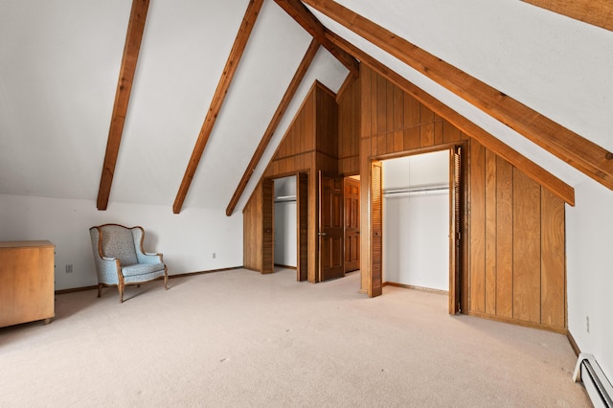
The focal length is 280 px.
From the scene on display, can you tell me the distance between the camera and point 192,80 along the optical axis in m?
3.83

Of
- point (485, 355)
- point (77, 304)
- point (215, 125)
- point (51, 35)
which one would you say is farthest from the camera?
point (215, 125)

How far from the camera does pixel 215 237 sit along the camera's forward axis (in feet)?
20.0

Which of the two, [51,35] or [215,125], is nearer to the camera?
[51,35]

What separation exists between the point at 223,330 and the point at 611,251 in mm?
2957

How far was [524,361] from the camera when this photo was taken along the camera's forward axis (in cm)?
215

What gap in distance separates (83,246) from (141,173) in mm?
1455

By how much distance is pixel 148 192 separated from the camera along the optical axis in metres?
4.92

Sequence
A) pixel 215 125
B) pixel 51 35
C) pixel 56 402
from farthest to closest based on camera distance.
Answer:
pixel 215 125
pixel 51 35
pixel 56 402

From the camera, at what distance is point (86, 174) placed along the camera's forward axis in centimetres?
416

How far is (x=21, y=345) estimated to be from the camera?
2.45 meters

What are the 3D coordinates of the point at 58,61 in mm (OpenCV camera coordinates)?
(-2612, -1500, 2941)

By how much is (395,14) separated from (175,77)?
3052mm

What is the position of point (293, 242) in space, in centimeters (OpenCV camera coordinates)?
(-30, 90, 643)

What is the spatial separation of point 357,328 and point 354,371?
2.72ft

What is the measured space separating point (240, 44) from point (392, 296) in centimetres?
407

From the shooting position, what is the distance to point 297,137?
211 inches

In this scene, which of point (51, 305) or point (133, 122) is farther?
point (133, 122)

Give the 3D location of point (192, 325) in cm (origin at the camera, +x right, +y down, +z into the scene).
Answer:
(-119, 126, 290)

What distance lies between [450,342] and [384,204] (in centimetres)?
273

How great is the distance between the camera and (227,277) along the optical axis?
543 cm

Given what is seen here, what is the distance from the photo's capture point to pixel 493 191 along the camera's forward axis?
3.10m

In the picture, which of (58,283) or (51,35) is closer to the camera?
(51,35)
